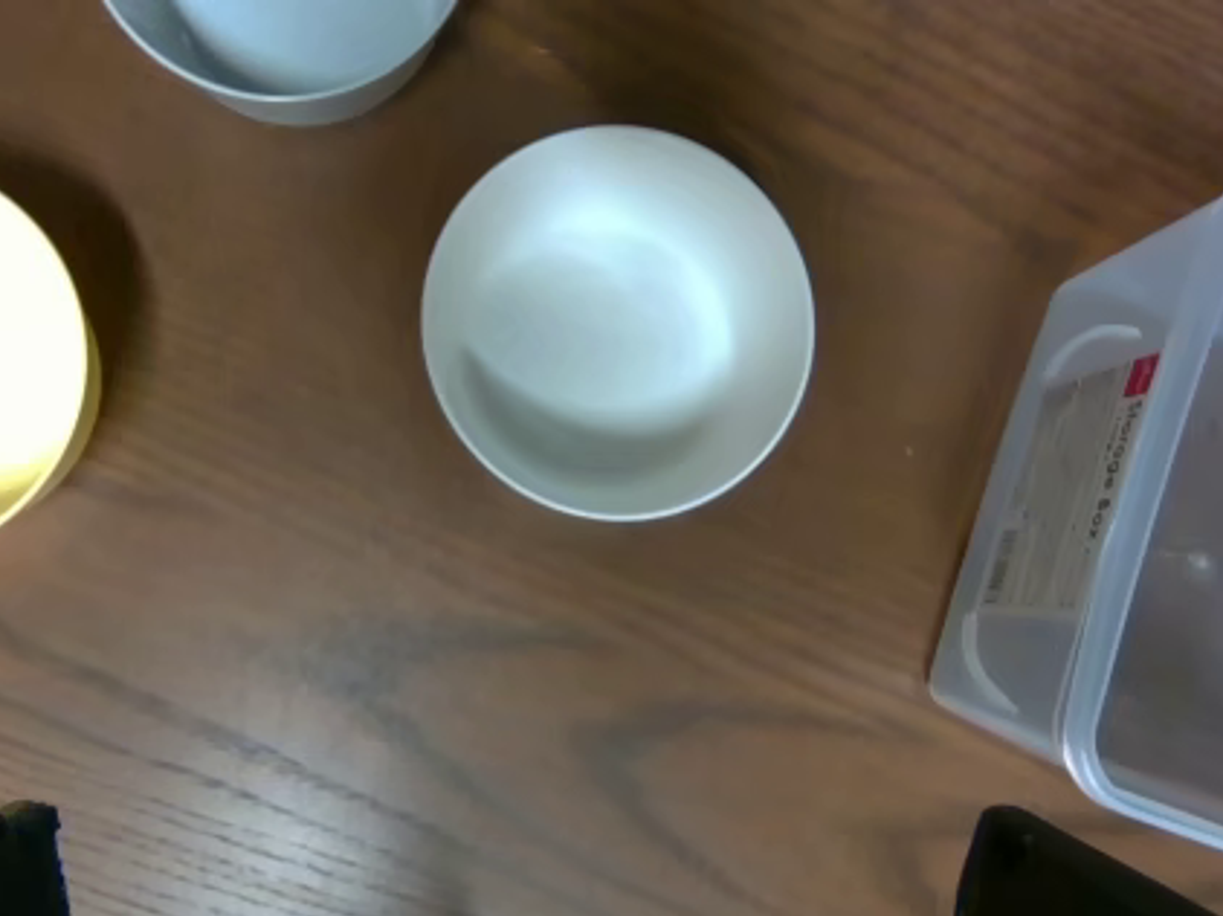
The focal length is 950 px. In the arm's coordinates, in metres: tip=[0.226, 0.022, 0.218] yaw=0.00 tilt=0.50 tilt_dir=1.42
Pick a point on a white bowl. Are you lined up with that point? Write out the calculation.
White bowl: at (618, 302)
Spot straight below the gripper: (441, 649)
Offset right in the image ≈ 0.060 m
Offset up in the image ≈ 0.120 m
Image right, in the arm's axes = (cos(yaw), sin(yaw)) = (cos(0.00), sin(0.00)) = (1.000, 0.000)
Image up, in the arm's axes = (-sin(yaw), cos(yaw)) = (0.000, 1.000)
Move = offset right × image right + offset up × image up = 0.060 × (1.000, 0.000) + 0.120 × (0.000, 1.000) = (0.060, 0.120) m
Goal = tip + move = (0.226, 0.022) + (0.060, 0.120) = (0.286, 0.142) m
Length of the move = √(0.060² + 0.120²) = 0.134 m
Lined up (within 0.02 m)? 0.134 ≥ 0.02, so no
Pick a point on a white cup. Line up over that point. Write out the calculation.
White cup: at (302, 62)
Spot straight below the gripper: (441, 649)
Offset right in the image ≈ -0.050 m
Offset up in the image ≈ 0.203 m
Image right, in the arm's axes = (cos(yaw), sin(yaw)) = (cos(0.00), sin(0.00)) = (1.000, 0.000)
Image up, in the arm's axes = (-sin(yaw), cos(yaw)) = (0.000, 1.000)
Move = offset right × image right + offset up × image up = -0.050 × (1.000, 0.000) + 0.203 × (0.000, 1.000) = (-0.050, 0.203) m
Goal = tip + move = (0.226, 0.022) + (-0.050, 0.203) = (0.176, 0.225) m
Length of the move = √((-0.050)² + 0.203²) = 0.209 m
Lined up already (within 0.02 m)? 0.209 ≥ 0.02, so no
